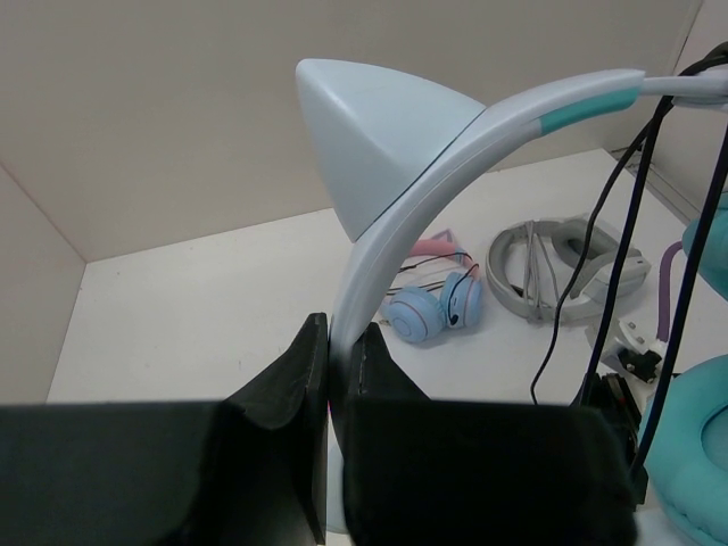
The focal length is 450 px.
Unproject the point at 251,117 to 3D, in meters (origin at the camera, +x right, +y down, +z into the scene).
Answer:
(-0.184, -0.261, 0.730)

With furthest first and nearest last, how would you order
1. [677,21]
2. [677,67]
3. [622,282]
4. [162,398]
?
[677,67] → [677,21] → [162,398] → [622,282]

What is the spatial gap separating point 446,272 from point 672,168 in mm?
552

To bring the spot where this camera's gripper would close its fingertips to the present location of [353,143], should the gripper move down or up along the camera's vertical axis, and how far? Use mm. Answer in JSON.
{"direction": "up", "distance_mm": 49}

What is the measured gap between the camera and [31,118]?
658 millimetres

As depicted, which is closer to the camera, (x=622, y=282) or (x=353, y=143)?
(x=353, y=143)

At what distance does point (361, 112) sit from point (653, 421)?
15.7cm

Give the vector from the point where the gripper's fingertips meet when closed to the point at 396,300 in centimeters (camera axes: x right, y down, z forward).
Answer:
(5.3, 1.8, 49.8)

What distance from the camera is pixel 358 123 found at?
107 mm

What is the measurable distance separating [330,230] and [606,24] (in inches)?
23.23

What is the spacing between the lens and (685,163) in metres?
0.863

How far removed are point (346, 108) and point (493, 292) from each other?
644mm

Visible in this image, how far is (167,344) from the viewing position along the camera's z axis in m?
0.722

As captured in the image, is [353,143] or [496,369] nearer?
[353,143]

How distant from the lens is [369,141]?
0.349 ft

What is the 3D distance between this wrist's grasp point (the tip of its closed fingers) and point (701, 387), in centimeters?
13.8

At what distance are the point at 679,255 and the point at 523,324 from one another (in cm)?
30.0

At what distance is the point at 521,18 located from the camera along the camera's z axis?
704mm

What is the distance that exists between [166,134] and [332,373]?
28.68 inches

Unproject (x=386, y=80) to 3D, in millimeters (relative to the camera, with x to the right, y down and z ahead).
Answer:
(6, -50, 112)

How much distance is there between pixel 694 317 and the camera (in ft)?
2.134

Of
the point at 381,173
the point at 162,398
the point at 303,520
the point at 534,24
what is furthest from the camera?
the point at 534,24

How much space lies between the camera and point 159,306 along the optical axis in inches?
30.64

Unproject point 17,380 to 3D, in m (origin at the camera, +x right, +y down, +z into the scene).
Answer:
(-0.496, 0.148, 0.632)

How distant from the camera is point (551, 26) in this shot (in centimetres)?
72.4

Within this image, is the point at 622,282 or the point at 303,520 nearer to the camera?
the point at 303,520

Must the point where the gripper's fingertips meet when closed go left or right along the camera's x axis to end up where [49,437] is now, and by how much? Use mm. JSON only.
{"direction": "left", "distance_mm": 17}
